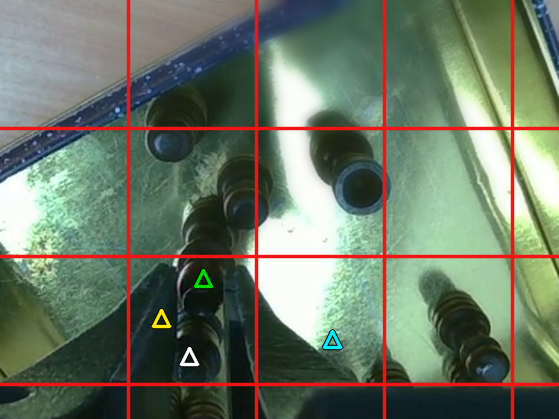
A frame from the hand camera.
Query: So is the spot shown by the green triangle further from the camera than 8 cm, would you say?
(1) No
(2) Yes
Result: 2
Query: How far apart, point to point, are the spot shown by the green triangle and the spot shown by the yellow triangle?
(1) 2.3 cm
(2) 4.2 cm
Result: 2
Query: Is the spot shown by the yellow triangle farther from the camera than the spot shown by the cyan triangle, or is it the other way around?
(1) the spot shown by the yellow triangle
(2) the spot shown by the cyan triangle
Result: 2
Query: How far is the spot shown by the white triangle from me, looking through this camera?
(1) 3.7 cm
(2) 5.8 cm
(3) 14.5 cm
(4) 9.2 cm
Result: 3
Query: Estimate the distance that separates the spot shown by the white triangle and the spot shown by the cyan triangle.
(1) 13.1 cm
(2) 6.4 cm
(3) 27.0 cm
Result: 2
